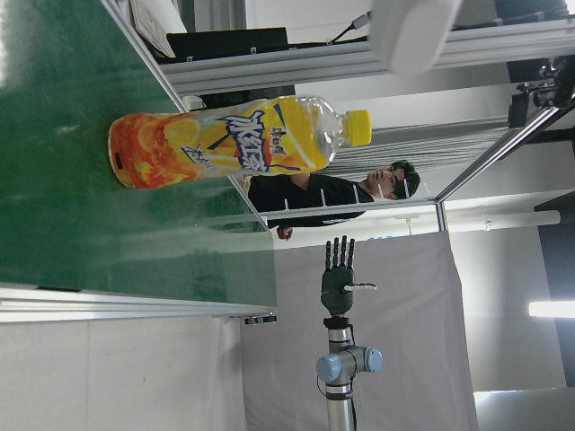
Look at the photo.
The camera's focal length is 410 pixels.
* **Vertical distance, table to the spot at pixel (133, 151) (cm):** 2.2
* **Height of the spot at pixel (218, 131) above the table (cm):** 9.3
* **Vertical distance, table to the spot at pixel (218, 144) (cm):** 9.2
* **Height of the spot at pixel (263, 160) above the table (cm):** 12.8
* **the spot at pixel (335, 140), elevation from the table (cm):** 18.9
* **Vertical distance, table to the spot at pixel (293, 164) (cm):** 15.2
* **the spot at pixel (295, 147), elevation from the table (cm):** 15.5
